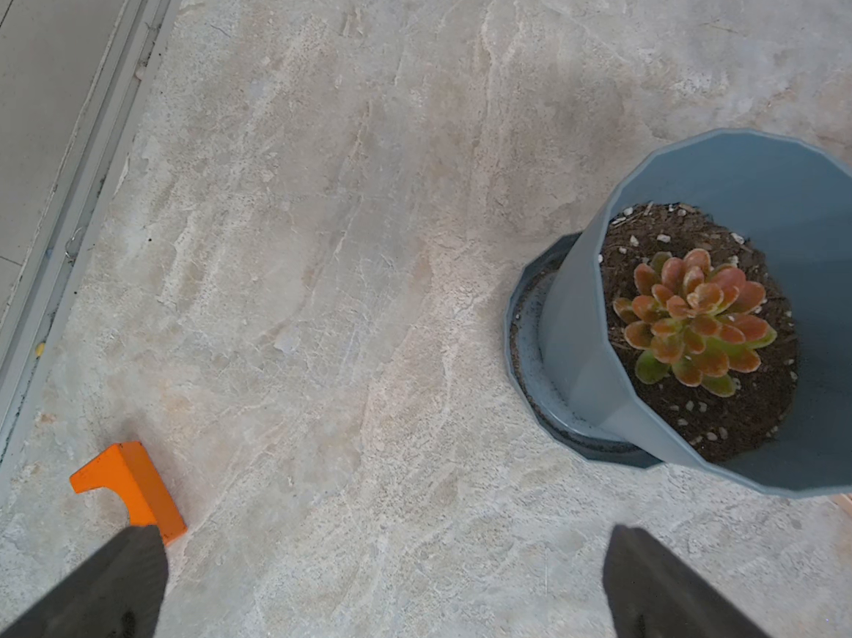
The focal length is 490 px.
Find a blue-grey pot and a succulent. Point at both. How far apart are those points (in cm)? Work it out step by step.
Blue-grey pot: at (847, 260), depth ≈ 22.3 cm
Succulent: at (695, 327), depth ≈ 22.1 cm
Difference across the image ≈ 7.6 cm
Depth difference = 22.3 − 22.1 = 0.2 cm
Straight-line distance = √(difference across the image² + depth difference²) = √(7.6² + 0.2²) = 7.6 cm
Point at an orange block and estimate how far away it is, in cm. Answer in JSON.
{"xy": [123, 471], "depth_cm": 26.6}
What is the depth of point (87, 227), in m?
0.36
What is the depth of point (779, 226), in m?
0.24
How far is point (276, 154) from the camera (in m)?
0.35
